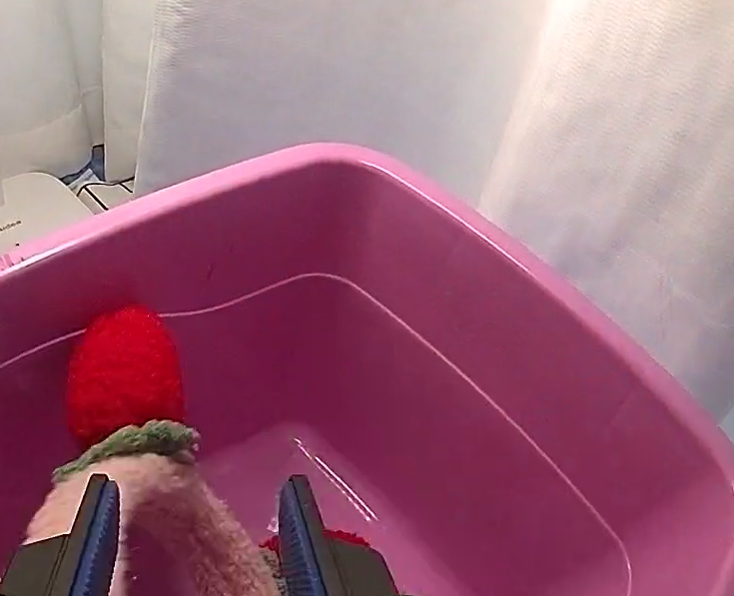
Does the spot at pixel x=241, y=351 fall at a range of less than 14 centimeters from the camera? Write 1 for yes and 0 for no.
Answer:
0
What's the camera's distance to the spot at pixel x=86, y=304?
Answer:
about 21.4 centimeters
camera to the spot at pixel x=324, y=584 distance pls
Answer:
about 8.3 centimeters
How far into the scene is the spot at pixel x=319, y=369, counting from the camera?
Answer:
about 33.9 centimeters
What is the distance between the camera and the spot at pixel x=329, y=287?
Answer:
about 30.7 centimeters
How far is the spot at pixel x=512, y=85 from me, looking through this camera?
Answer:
about 29.4 centimeters
